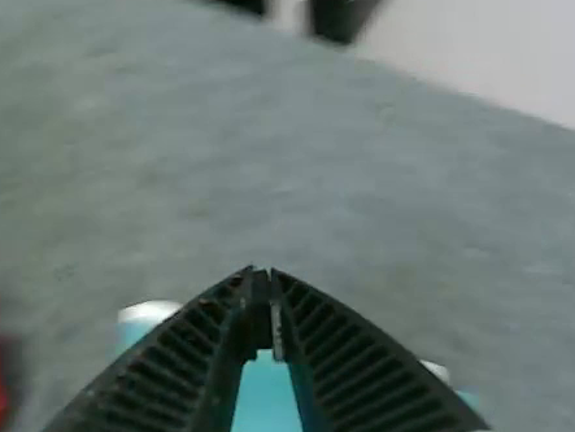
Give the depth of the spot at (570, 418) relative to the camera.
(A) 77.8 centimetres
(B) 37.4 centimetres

(B) 37.4 centimetres

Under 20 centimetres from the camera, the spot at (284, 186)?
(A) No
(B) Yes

(A) No

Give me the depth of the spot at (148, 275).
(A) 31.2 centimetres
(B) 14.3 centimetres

(A) 31.2 centimetres

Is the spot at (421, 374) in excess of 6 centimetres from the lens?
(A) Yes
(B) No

(A) Yes

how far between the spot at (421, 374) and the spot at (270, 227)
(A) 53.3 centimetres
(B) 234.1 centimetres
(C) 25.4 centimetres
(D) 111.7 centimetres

(C) 25.4 centimetres

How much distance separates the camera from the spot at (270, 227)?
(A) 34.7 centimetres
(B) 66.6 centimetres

(A) 34.7 centimetres

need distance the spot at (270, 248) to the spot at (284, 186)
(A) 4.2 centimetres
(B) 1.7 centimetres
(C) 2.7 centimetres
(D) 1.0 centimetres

(A) 4.2 centimetres

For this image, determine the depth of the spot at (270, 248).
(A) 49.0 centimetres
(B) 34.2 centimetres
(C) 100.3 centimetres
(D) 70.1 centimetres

(B) 34.2 centimetres

